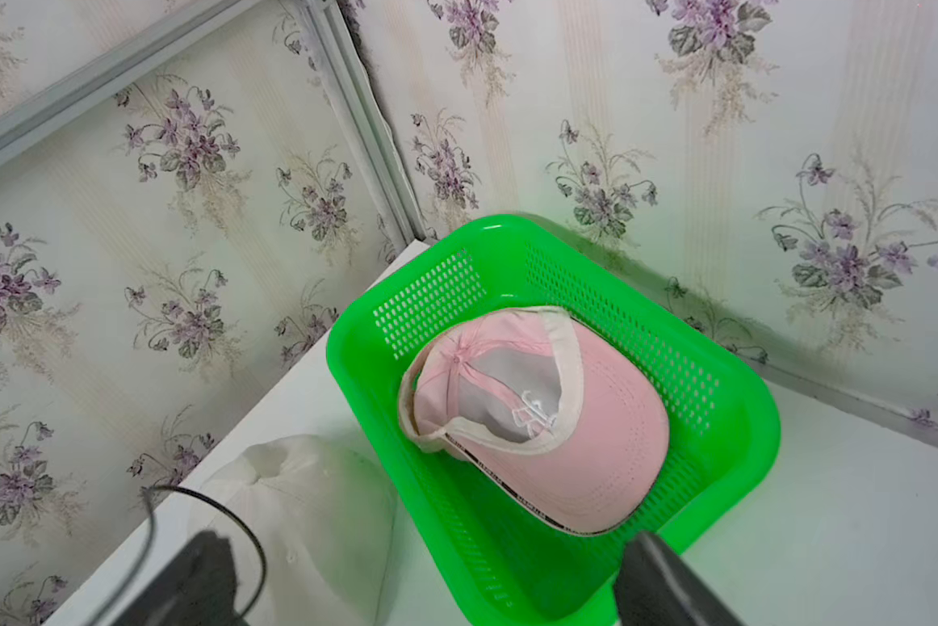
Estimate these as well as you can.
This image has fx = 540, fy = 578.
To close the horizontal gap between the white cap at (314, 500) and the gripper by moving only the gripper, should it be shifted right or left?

Left

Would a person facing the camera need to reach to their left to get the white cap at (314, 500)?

No

